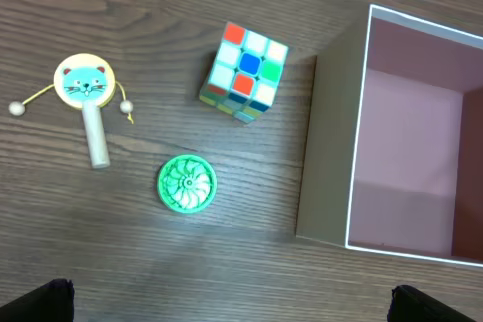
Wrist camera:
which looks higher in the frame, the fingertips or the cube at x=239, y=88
the cube at x=239, y=88

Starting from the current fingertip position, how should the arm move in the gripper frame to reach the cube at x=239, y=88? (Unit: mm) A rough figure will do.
5 right, then 24 up, then 198 forward

